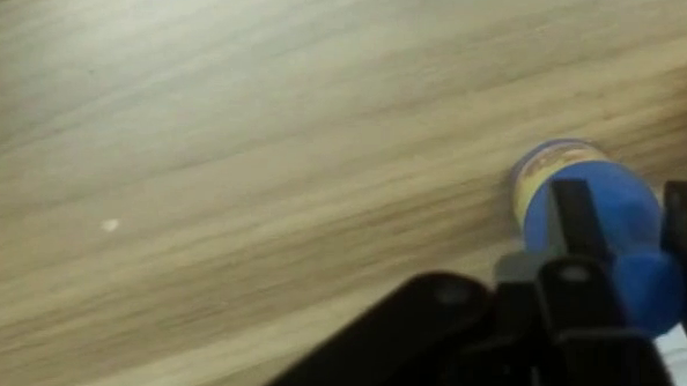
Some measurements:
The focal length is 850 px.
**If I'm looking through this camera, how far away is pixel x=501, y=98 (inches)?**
Looks like 9.9 in.

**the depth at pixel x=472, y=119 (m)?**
Approximately 0.253 m.

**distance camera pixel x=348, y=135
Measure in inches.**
10.2 in, roughly.

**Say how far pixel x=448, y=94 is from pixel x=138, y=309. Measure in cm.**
approx 11.4 cm

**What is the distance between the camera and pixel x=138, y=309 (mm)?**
Pixel x=138, y=309 sits about 272 mm away.

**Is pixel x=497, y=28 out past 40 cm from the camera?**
No

